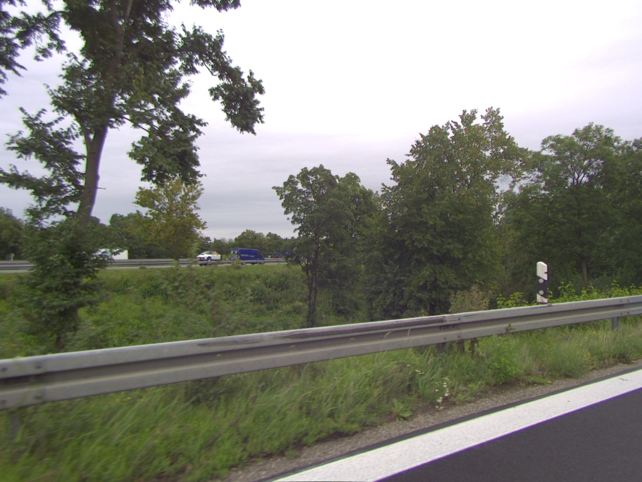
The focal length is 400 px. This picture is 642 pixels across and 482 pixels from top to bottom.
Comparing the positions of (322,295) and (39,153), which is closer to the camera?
(39,153)

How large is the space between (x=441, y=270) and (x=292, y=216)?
20.1 meters

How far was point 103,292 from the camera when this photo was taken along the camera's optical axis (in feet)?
27.6

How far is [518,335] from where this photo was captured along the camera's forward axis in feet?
19.3

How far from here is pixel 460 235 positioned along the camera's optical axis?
20.6 meters

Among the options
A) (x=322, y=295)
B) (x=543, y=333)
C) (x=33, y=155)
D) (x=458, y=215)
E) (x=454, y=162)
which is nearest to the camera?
(x=543, y=333)

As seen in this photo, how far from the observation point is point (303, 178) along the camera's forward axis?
3754 centimetres

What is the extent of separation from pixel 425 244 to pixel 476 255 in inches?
101

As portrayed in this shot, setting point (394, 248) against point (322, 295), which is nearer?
point (394, 248)

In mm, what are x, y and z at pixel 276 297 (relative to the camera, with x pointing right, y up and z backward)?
(-4812, -5824, -42805)

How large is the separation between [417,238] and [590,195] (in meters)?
19.8

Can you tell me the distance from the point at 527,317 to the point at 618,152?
3789cm

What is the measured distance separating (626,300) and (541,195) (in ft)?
93.9

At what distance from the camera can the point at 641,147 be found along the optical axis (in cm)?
3164

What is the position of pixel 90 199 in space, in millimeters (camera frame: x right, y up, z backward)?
(-5176, 899, -8927)

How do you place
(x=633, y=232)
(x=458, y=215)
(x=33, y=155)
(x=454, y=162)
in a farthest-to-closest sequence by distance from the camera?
(x=633, y=232) > (x=454, y=162) > (x=458, y=215) > (x=33, y=155)

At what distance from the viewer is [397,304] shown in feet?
67.5

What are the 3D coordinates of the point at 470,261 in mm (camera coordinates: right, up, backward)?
(7500, -974, -19702)

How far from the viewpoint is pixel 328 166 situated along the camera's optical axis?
117ft

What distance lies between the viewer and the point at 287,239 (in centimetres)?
3239

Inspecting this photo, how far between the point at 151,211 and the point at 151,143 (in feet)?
102

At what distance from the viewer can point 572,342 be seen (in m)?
4.96

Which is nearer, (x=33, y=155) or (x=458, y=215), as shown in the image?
(x=33, y=155)
